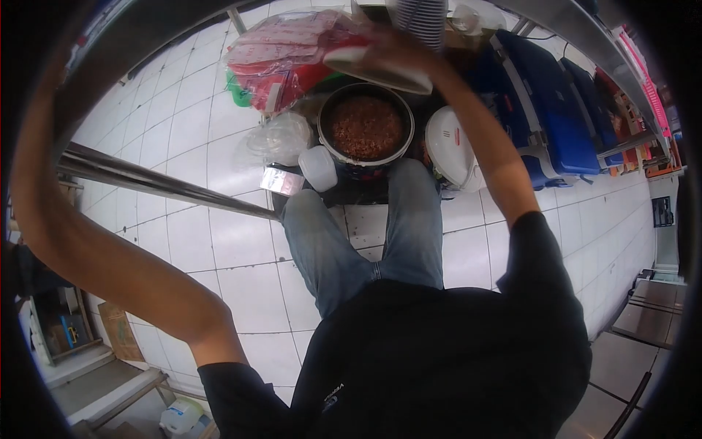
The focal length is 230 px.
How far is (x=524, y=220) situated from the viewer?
0.25m

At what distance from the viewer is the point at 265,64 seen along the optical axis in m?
0.42

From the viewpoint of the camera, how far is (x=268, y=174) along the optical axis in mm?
718

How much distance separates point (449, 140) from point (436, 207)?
181 millimetres

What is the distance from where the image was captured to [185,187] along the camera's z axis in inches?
12.31

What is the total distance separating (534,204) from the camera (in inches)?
9.51

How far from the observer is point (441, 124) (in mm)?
514

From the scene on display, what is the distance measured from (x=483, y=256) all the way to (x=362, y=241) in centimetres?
52.2

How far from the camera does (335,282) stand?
1.803ft

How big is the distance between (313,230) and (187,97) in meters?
1.21

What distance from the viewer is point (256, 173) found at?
860mm

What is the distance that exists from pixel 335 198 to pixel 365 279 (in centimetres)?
31.5

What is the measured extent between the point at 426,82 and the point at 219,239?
95.2cm

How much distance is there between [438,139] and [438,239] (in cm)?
25.8

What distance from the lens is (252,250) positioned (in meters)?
0.87

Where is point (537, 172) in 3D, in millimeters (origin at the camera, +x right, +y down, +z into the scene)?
(501, -138, 433)

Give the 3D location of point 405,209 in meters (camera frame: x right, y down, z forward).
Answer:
(0.135, -0.037, 0.546)

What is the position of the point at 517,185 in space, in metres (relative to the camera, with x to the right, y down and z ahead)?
(0.232, -0.054, 0.247)
